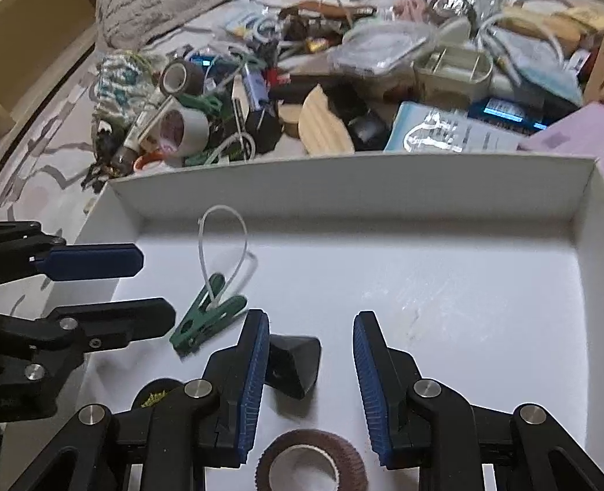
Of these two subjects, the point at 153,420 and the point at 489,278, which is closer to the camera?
the point at 153,420

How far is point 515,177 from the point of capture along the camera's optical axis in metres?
0.150

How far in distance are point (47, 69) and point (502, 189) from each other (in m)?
1.129

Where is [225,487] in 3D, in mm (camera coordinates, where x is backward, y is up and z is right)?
(-148, -122, -39)

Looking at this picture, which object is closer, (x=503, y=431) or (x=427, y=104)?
(x=503, y=431)

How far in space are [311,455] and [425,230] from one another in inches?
5.11

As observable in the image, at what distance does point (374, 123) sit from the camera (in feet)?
0.766

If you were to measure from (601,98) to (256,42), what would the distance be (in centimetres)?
34.5

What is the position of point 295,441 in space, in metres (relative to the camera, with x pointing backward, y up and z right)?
(-0.129, -0.079, -0.003)

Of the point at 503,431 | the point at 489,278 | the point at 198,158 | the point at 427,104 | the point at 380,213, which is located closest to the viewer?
the point at 503,431

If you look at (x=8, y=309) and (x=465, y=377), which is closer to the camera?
(x=465, y=377)

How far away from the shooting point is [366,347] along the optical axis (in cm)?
10.1

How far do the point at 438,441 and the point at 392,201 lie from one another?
0.473ft

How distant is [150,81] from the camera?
352 mm

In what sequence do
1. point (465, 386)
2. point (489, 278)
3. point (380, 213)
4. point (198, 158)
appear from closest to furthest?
1. point (465, 386)
2. point (489, 278)
3. point (380, 213)
4. point (198, 158)

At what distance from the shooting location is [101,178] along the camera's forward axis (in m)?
0.334

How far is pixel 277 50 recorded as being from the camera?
0.342m

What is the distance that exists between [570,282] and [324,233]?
14.3 cm

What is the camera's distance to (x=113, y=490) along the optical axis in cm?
5.4

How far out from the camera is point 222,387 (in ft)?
0.268

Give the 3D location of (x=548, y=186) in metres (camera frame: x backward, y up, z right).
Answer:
(-0.146, 0.028, 0.123)

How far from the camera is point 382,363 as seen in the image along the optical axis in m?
0.091

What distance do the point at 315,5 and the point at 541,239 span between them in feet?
1.097
